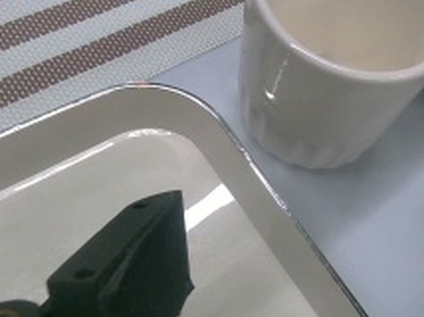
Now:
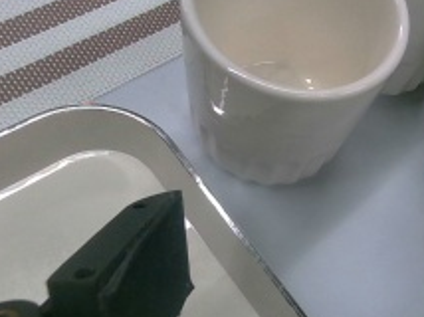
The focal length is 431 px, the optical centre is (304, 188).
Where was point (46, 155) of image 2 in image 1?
[103, 131]
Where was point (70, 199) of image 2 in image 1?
[123, 173]
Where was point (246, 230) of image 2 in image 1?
[293, 209]
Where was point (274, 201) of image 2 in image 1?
[315, 185]
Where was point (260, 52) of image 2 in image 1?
[306, 41]
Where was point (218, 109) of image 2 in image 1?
[270, 94]
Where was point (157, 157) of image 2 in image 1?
[208, 137]
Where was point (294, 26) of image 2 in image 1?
[341, 16]
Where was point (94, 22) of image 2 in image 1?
[145, 7]
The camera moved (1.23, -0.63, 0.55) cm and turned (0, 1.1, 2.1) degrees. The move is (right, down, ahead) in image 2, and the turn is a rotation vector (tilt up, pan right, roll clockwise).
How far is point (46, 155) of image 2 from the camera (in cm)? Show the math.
Same point in image 1: (103, 131)
Lens distortion: small
With the camera's turn undone = (103, 131) rotated by (0, -1.1, -2.1) degrees = (91, 138)
Disparity in x = 91 - 46 = 45 px
Pixels from centre = 91 - 304 = -213 px
Depth = (focal length × move right - pixels from centre × move ahead) / disparity = (431 × 1.23 - (-213) × 0.55) / 45 = (530.13 - (-117.15)) / 45 = 647.28 / 45 = 14.4 cm
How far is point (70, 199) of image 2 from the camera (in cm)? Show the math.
Same point in image 1: (123, 173)
Lens distortion: small
With the camera's turn undone = (123, 173) rotated by (0, -1.1, -2.1) degrees = (113, 180)
Disparity in x = 113 - 70 = 43 px
Pixels from centre = 113 - 304 = -191 px
Depth = (focal length × move right - pixels from centre × move ahead) / disparity = (431 × 1.23 - (-191) × 0.55) / 43 = (530.13 - (-105.05)) / 43 = 635.18 / 43 = 14.8 cm
